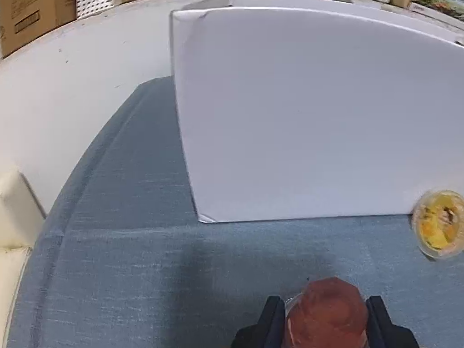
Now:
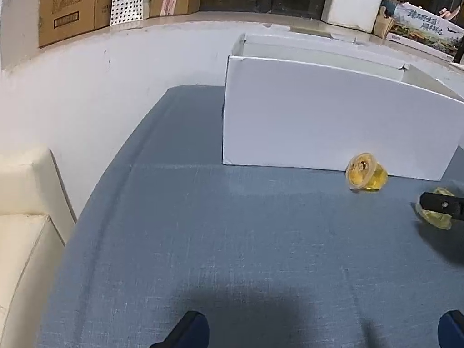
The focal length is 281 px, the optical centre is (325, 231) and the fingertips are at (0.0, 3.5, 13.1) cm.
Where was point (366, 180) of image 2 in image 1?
[458, 243]
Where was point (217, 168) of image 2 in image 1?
[190, 235]
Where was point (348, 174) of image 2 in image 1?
[419, 226]
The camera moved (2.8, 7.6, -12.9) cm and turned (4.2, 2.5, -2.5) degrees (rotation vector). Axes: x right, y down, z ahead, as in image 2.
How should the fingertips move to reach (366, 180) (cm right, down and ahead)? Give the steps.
Same point in image 1: (458, 243)
Lens distortion: significant, but it mostly cancels in the depth
With the camera's turn undone = (458, 243) rotated by (-4.2, -2.5, 2.5) degrees = (443, 269)
Parallax in y = 269 - 180 = 89 px
Pixels from centre = 269 - 231 = 38 px
Depth = (focal length * move down - pixels from centre * move ahead) / parallax = (281 * 7.6 - 38 * (-12.9)) / 89 = (2135.6 - (-490.2)) / 89 = 2625.8 / 89 = 29.5 cm
Right of the camera: about 4.5 cm
Down from the camera: about -5.6 cm
Offset = (right, down, depth) - fingertips = (4.5, -5.6, 29.5) - (0.0, 3.5, 13.1) = (4.5, -9.1, 16.4) cm
Between the fingers? no
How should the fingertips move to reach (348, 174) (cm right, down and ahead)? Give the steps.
Same point in image 1: (419, 226)
Lens distortion: small
With the camera's turn undone = (419, 226) rotated by (-4.2, -2.5, 2.5) degrees = (405, 250)
Parallax in y = 250 - 174 = 76 px
Pixels from centre = 250 - 231 = 19 px
Depth = (focal length * move down - pixels from centre * move ahead) / parallax = (281 * 7.6 - 19 * (-12.9)) / 76 = (2135.6 - (-245.1)) / 76 = 2380.7 / 76 = 31.3 cm
Right of the camera: about 2.7 cm
Down from the camera: about -6.5 cm
Offset = (right, down, depth) - fingertips = (2.7, -6.5, 31.3) - (0.0, 3.5, 13.1) = (2.7, -10.0, 18.2) cm
Between the fingers? no
